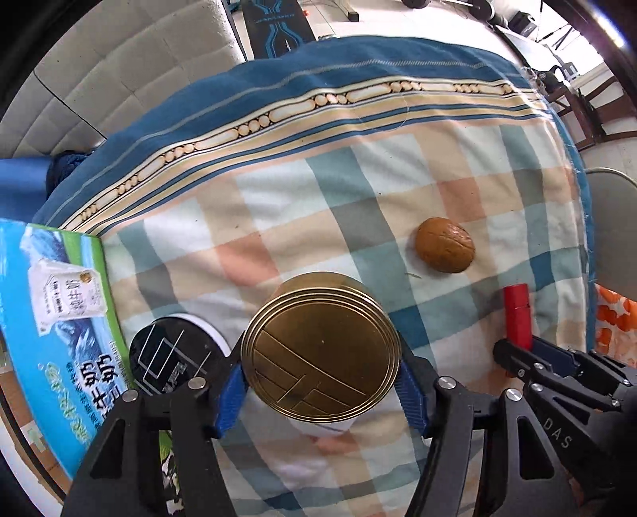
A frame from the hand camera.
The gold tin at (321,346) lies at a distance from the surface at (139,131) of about 0.216 metres.
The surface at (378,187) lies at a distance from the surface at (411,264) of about 0.052 metres.
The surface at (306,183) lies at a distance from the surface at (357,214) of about 0.036 metres.
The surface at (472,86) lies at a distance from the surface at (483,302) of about 0.166 metres.
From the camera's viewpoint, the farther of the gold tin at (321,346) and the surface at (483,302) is the surface at (483,302).
